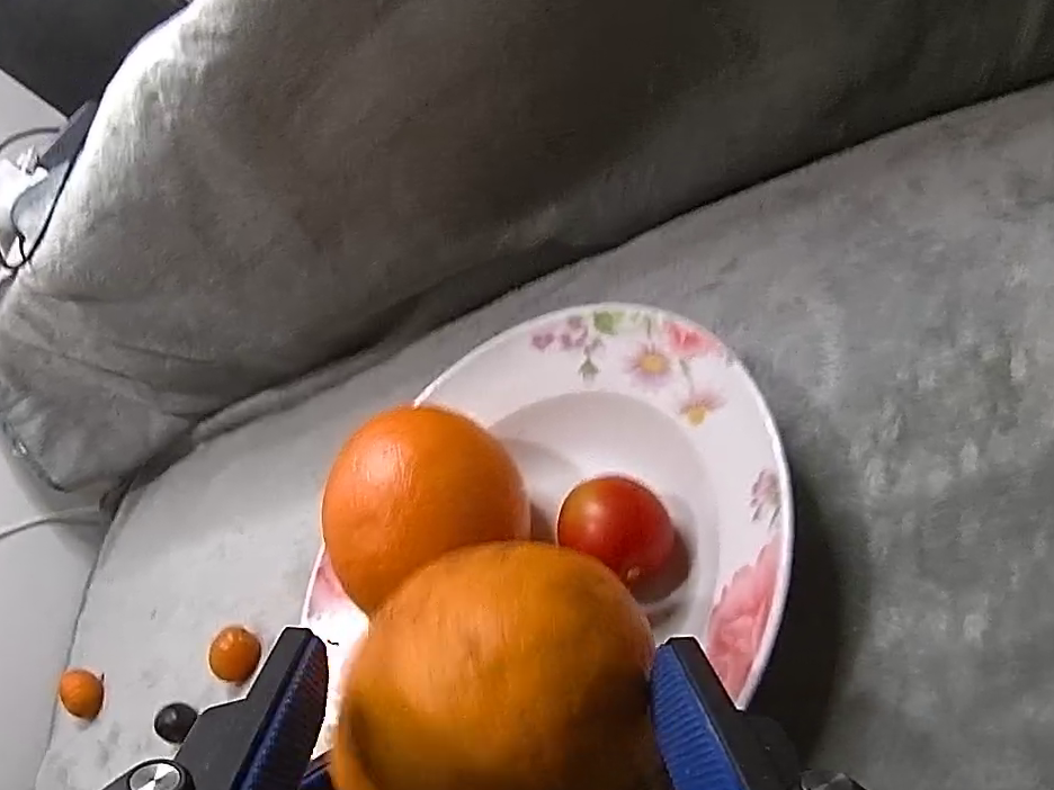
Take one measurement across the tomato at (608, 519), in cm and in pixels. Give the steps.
Actual size ≈ 3.2 cm
Endpoints: (568, 495), (670, 556)
Apparent size = √((670 - 568)² + (556 - 495)²) = 119 px
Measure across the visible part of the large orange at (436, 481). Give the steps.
Actual size ≈ 6.1 cm
Endpoints: (323, 538), (504, 449)
Apparent size = √((504 - 323)² + (538 - 449)²) = 202 px
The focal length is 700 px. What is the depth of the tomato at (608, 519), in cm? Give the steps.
Depth = focal length · actual size / apparent size = 700 · 3.2 / 119 = 18.8 cm
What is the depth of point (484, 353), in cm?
25.1
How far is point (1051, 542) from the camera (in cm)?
11.7
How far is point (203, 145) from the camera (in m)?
0.252
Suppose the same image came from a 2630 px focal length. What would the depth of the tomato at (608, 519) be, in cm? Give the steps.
Depth = focal length · actual size / apparent size = 2630 · 3.2 / 119 = 70.7 cm
